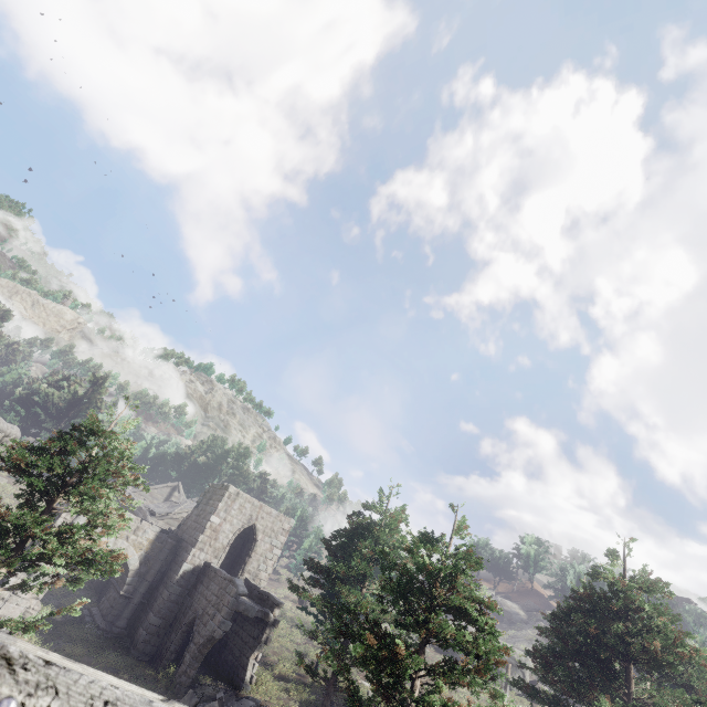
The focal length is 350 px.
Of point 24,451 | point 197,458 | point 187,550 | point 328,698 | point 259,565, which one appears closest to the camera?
point 24,451

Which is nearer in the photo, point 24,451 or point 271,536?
point 24,451

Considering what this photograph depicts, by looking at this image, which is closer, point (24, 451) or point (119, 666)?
point (24, 451)

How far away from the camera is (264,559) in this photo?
2503cm

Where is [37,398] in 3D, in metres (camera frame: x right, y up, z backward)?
(-36.29, -5.13, -40.53)

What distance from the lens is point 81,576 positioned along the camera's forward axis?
40.4 ft

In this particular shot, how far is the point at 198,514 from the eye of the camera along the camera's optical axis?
83.7 ft

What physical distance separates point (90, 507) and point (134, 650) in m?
13.8

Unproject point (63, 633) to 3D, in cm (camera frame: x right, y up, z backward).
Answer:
(-1559, -1505, -1900)

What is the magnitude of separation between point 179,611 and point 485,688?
19.0 metres

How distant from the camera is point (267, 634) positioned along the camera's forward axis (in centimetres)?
1959

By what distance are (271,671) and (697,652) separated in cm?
2172

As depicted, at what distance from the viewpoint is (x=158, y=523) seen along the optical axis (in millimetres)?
30828

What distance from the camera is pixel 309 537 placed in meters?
59.9

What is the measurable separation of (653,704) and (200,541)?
23.3 m

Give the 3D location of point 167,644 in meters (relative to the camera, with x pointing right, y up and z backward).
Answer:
(-10.36, -16.20, -19.67)

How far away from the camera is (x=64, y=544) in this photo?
441 inches

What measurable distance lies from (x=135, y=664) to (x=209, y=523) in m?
7.26

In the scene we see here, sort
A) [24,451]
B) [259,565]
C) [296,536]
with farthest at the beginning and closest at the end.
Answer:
[296,536] > [259,565] > [24,451]

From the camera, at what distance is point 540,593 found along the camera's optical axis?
7994 centimetres

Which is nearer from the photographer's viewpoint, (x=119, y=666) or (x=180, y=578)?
(x=119, y=666)

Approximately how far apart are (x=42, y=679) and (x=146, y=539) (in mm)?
28232

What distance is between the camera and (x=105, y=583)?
27.6m
